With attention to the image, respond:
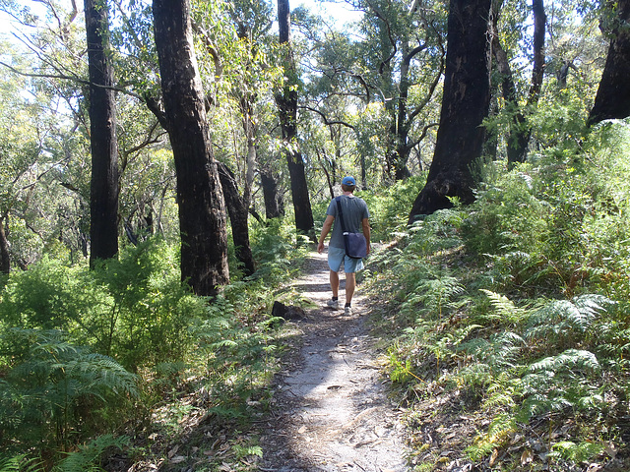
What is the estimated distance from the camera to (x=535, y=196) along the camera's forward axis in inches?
198

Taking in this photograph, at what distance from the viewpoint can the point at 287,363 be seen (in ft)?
14.8

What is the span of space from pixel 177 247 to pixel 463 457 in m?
7.91

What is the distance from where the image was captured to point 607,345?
258 centimetres

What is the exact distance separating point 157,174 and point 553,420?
24.3 meters

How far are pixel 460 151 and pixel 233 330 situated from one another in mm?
5858

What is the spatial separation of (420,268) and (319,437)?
2.73m

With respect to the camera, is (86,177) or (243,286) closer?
(243,286)

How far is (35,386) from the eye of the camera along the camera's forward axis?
3010 millimetres

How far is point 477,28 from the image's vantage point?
7555mm

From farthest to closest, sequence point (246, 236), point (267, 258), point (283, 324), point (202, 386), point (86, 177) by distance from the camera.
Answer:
point (86, 177) > point (267, 258) > point (246, 236) > point (283, 324) > point (202, 386)

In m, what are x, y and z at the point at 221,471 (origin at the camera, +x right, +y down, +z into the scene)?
(-0.65, 1.64, 2.79)

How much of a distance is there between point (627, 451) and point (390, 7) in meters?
18.7

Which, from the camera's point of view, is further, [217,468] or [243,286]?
[243,286]

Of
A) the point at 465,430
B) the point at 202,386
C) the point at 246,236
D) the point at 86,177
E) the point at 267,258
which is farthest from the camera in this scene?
the point at 86,177

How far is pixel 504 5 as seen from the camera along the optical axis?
1521cm

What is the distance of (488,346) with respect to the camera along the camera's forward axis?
9.88 ft

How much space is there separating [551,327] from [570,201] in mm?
1814

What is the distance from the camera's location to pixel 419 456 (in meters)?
2.71

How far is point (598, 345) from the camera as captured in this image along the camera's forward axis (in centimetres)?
279

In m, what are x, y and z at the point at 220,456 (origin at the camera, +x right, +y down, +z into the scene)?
(-0.70, 1.65, 2.98)

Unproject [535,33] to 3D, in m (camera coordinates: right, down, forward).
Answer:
(7.78, -7.12, 14.09)

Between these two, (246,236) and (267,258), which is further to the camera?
(267,258)
